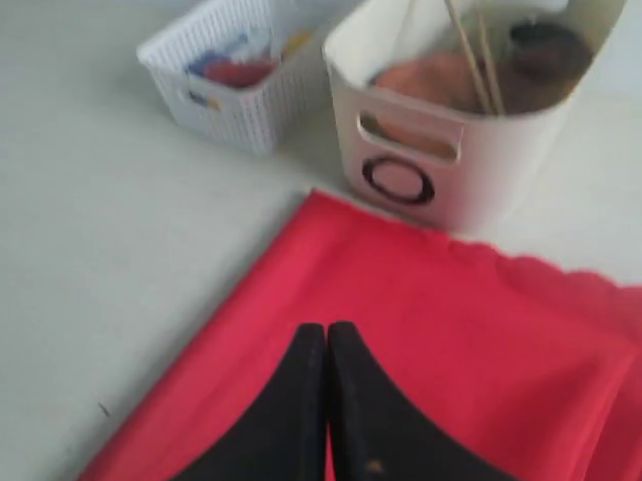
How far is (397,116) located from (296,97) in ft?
0.623

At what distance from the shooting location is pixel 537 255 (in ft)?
1.300

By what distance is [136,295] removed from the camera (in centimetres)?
41.5

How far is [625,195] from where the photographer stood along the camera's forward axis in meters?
0.425

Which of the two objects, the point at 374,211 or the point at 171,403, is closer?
the point at 171,403

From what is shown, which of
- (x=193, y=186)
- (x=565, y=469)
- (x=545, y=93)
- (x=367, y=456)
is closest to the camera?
(x=367, y=456)

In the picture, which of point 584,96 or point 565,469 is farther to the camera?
point 584,96

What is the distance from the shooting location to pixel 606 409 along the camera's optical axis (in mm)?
311

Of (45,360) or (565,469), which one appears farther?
(45,360)

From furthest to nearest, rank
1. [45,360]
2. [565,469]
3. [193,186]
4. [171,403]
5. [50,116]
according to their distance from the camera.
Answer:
[50,116] > [193,186] > [45,360] > [171,403] > [565,469]

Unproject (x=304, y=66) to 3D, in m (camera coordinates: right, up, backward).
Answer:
(-0.016, 0.169, -0.484)

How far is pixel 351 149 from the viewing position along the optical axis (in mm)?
402

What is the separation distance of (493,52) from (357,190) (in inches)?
6.93

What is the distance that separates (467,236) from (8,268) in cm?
39.3

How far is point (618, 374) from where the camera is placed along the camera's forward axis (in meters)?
0.323

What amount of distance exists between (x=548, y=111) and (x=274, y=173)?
259 millimetres

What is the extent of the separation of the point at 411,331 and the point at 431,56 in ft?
0.817

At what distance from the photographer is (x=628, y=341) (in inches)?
13.21

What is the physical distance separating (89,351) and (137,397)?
0.191 feet

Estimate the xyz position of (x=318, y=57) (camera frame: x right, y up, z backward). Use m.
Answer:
(-0.002, 0.183, -0.499)

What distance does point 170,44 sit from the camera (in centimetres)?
50.6

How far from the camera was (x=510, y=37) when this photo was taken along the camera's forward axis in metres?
0.448

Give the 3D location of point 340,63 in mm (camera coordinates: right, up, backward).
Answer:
(15, 134, -380)
